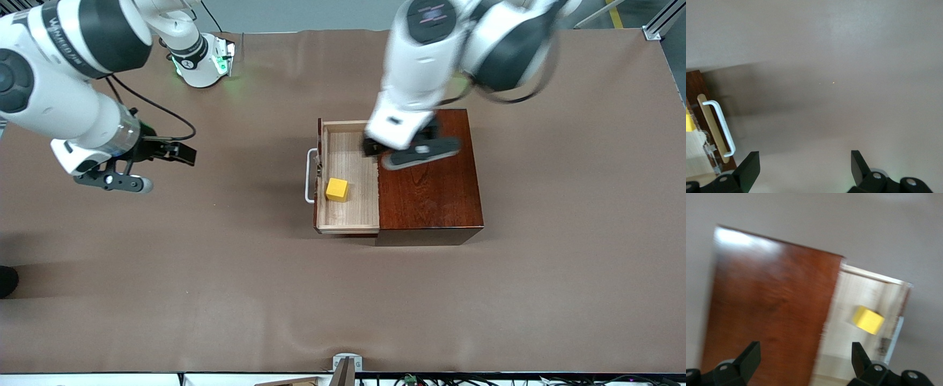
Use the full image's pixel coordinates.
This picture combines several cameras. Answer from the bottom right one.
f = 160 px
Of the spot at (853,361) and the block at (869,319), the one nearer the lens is the spot at (853,361).
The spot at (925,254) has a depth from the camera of 520 mm.
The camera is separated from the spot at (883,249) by 518 mm.
